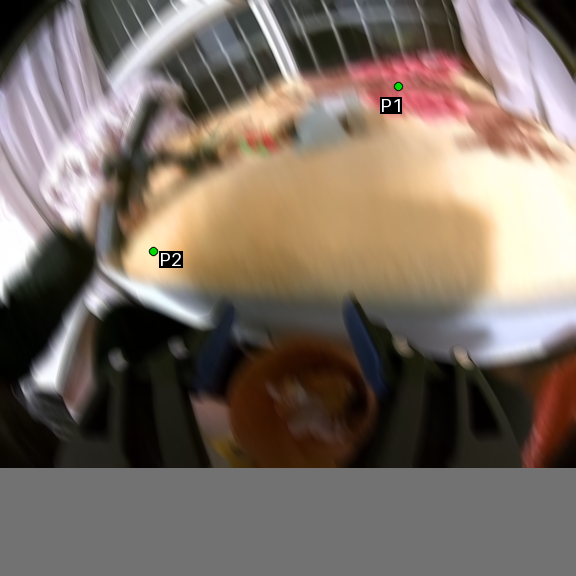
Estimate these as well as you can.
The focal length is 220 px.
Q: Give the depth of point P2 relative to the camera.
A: Approximately 8.9 in.
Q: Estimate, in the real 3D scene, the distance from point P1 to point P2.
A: I'd say 21.7 in.
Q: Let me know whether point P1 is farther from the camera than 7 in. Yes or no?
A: Yes
